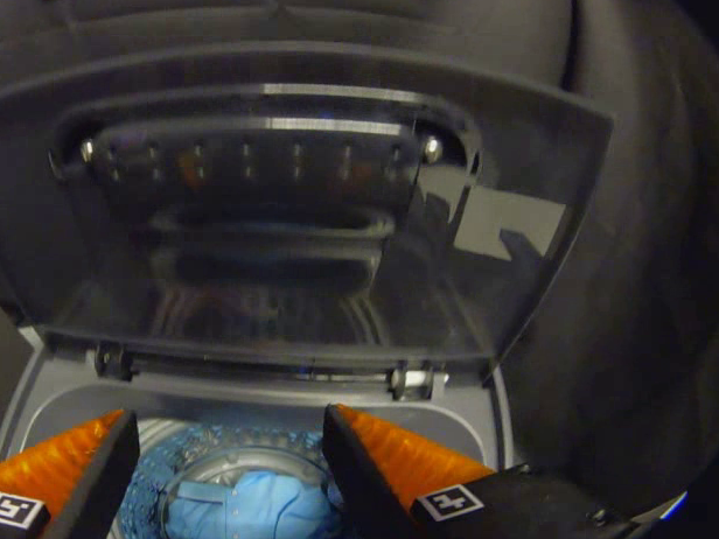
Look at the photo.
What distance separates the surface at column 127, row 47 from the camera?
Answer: 0.428 m
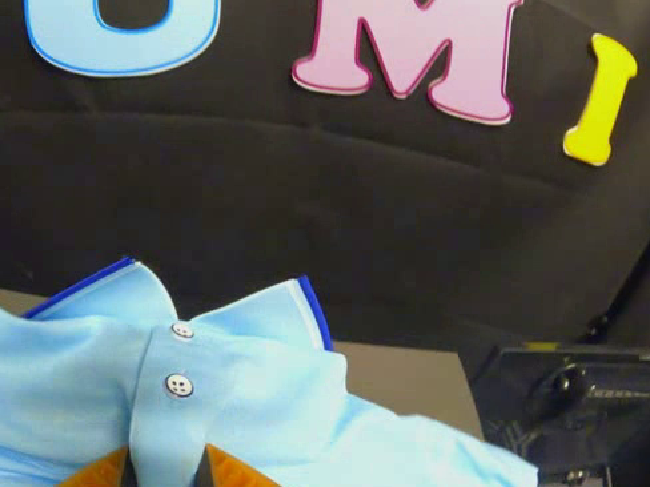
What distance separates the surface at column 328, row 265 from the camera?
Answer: 0.820 m
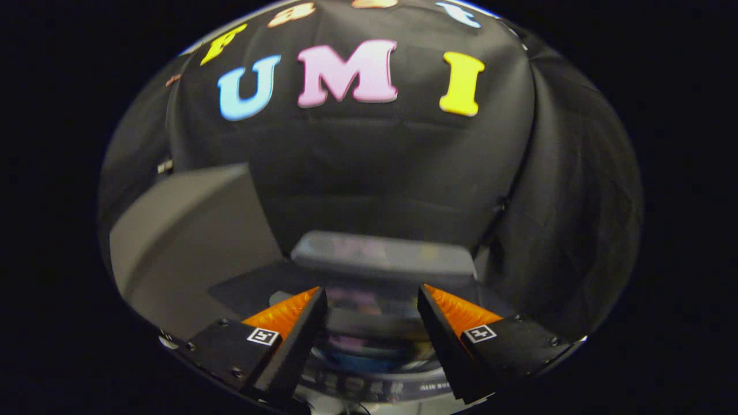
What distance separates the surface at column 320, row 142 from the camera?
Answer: 0.584 m
